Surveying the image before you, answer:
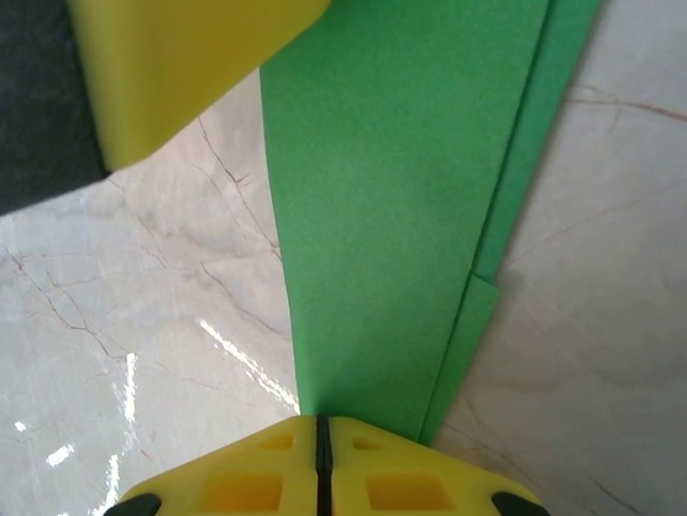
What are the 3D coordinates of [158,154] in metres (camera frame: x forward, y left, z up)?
(0.105, 0.041, 0.023)

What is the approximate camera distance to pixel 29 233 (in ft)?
0.49

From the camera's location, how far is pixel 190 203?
10.3cm

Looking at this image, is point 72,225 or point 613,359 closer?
point 613,359

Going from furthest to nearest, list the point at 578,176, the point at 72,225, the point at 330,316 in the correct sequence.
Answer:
the point at 72,225 > the point at 330,316 > the point at 578,176

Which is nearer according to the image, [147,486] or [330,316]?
[147,486]

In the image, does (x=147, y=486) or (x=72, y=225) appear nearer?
(x=147, y=486)

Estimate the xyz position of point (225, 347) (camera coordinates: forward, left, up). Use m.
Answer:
(0.107, 0.026, -0.020)

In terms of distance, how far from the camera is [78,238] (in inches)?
5.20

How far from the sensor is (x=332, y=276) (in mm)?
83

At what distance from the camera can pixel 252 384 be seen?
0.343ft

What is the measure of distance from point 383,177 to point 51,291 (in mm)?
126

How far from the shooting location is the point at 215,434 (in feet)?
0.38

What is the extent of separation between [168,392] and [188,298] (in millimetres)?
30

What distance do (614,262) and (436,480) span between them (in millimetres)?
38

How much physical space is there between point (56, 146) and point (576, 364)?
0.223 ft

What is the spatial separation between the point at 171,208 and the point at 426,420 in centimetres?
7.0

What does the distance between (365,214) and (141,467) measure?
4.44 inches

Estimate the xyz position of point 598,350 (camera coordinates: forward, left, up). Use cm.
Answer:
(6.5, -3.3, -1.2)

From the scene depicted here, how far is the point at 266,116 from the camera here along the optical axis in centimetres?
8.3

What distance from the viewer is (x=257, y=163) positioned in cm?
9.0

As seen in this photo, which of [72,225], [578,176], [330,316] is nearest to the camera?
[578,176]

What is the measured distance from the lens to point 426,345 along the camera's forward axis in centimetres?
7.7
